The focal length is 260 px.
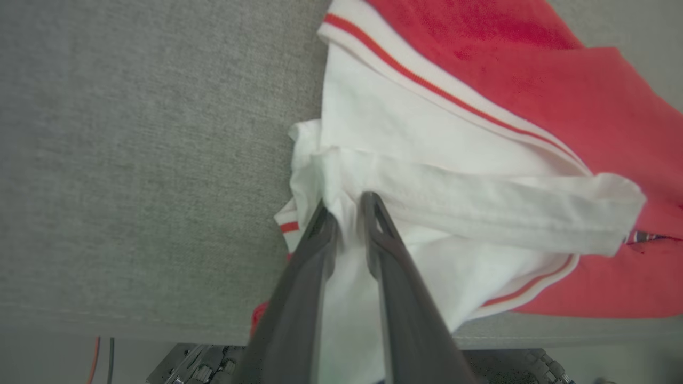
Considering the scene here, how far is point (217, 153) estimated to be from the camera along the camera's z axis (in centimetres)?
9.8

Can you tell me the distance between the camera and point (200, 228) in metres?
0.099

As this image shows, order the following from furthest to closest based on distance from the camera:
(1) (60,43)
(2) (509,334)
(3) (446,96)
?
1. (2) (509,334)
2. (3) (446,96)
3. (1) (60,43)

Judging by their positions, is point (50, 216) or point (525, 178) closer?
point (50, 216)

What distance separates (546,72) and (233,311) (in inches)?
8.01

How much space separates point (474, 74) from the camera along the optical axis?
13.0 cm

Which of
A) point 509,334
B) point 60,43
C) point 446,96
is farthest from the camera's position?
point 509,334

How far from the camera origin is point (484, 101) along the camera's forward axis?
13.4 centimetres

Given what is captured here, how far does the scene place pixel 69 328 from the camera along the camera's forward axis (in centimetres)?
9.4

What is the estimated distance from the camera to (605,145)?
17.0 centimetres

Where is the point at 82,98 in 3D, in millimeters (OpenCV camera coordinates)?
(-89, -29, 85)

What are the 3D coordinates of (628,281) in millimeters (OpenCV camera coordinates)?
(218, 76, 184)

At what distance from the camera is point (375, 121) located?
0.114 m

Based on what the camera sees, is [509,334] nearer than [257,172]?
No

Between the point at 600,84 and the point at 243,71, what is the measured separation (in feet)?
0.699

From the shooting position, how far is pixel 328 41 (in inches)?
4.13

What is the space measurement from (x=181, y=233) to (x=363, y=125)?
0.279 ft

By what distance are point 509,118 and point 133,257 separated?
18.6cm

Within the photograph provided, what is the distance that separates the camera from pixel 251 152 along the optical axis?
101mm

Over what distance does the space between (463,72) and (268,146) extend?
10.2 centimetres

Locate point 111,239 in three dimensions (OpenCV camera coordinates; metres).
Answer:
(-0.084, 0.021, 0.092)

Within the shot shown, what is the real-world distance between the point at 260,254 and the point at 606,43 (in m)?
0.245
